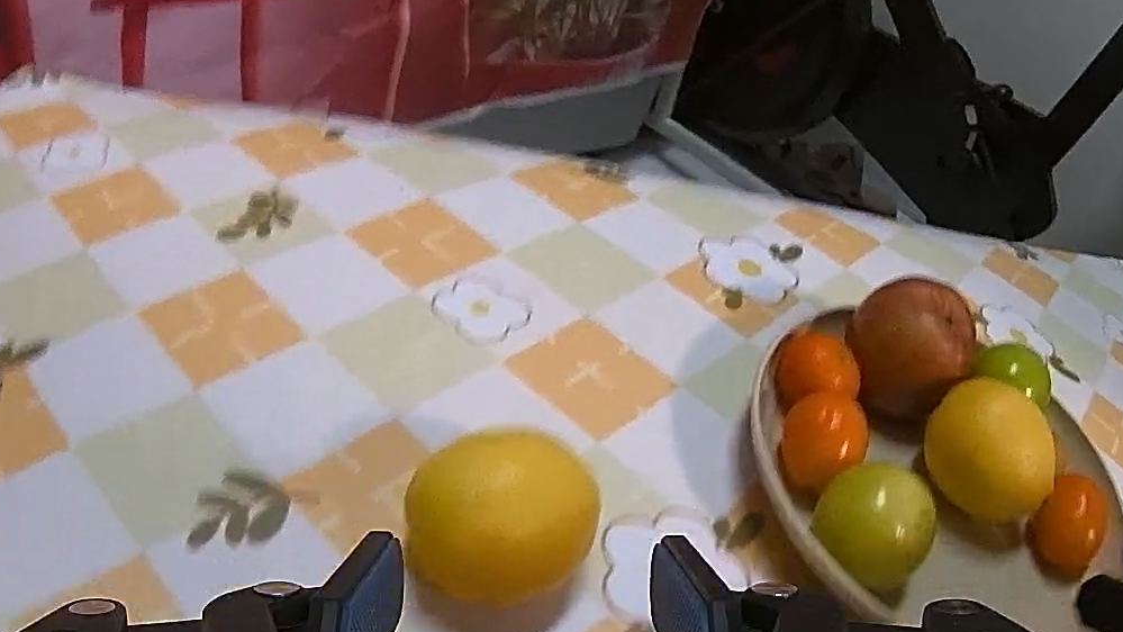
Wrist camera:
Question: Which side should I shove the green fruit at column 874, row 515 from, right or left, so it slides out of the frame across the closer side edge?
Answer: left

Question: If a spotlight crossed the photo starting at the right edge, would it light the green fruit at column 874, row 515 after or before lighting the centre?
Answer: before

